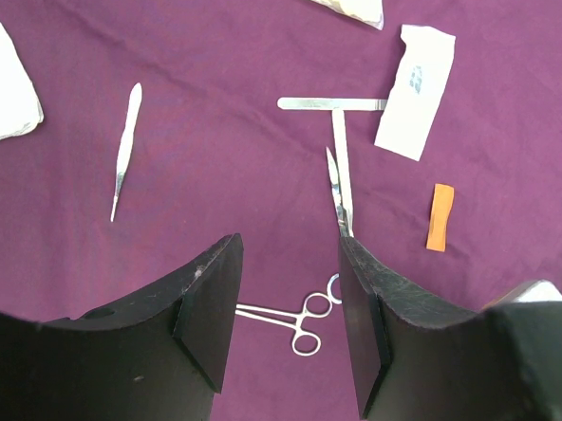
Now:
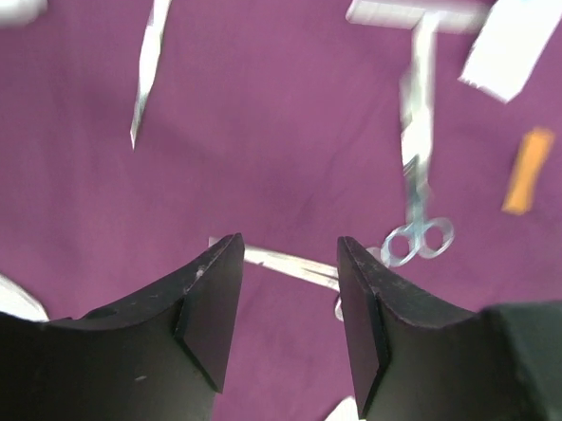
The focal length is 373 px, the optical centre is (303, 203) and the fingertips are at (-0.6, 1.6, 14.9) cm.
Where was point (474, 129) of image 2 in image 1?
[388, 187]
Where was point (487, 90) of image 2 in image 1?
[395, 156]
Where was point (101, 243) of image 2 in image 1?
[87, 303]
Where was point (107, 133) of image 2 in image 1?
[92, 214]
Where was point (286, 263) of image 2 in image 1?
[245, 307]
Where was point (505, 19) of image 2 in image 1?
[398, 105]
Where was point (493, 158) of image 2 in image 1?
[409, 208]
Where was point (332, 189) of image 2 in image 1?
[279, 243]
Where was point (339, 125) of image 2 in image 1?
[279, 191]
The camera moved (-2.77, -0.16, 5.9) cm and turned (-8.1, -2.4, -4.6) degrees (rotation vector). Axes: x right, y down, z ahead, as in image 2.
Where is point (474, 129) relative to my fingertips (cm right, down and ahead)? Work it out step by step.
Same point in image 1: (388, 187)
Lens distortion: small
Without the rotation = (388, 187) rotated by (8.1, 2.4, 4.6) degrees = (409, 141)
Parallax in x = 409 - 474 = -65 px
Pixels from centre = 409 - 303 = 106 px
Depth = (focal length × move right - pixels from centre × move ahead) / parallax = (373 × (-2.77) - 106 × 5.9) / (-65) = (-1033.21 - 625.4) / (-65) = -1658.61 / (-65) = 25.5 cm
Right of the camera = (x - centre x) × depth / focal length = (474 - 303) × 25.5 / 373 = 11.7 cm
Down from the camera = (y - centre y) × depth / focal length = (129 - 203) × 25.5 / 373 = -5.1 cm
From the fingertips = (right, down, depth) - fingertips = (11.7, -5.1, 25.5) - (-0.6, 1.6, 14.9) = (12.3, -6.7, 10.6) cm
Between the fingers? no
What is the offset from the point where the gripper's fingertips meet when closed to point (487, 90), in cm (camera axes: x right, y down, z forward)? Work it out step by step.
Same point in image 1: (395, 156)
Lens distortion: small
Without the rotation = (395, 156) rotated by (8.1, 2.4, 4.6) degrees = (420, 109)
Parallax in x = 420 - 487 = -67 px
Pixels from centre = 420 - 303 = 117 px
Depth = (focal length × move right - pixels from centre × move ahead) / parallax = (373 × (-2.77) - 117 × 5.9) / (-67) = (-1033.21 - 690.3) / (-67) = -1723.51 / (-67) = 25.7 cm
Right of the camera ≈ 12.8 cm
Down from the camera ≈ -7.9 cm
From the fingertips = (right, down, depth) - fingertips = (12.8, -7.9, 25.7) - (-0.6, 1.6, 14.9) = (13.4, -9.5, 10.8) cm
Between the fingers? no
